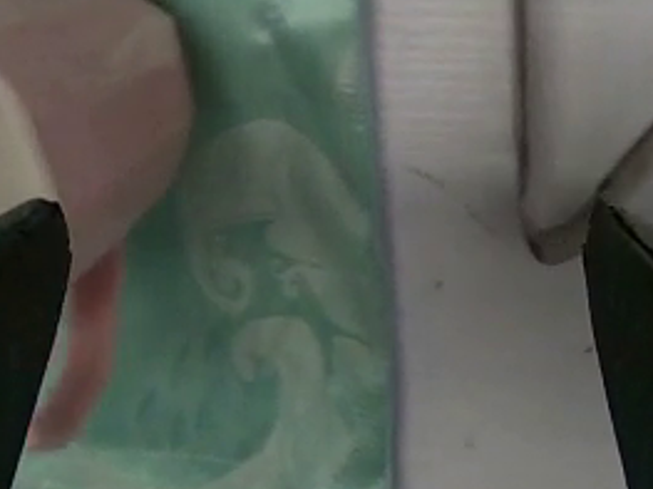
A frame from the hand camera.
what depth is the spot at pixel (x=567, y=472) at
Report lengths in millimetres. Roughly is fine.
~323 millimetres

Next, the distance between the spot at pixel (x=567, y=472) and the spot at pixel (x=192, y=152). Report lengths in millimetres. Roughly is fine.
~159 millimetres

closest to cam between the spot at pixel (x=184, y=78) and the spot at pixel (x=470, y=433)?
the spot at pixel (x=184, y=78)

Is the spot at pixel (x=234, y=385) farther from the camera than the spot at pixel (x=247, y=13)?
yes

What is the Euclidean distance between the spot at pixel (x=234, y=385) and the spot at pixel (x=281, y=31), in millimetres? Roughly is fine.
~120 millimetres

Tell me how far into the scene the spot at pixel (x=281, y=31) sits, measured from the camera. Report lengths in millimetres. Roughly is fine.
~286 millimetres

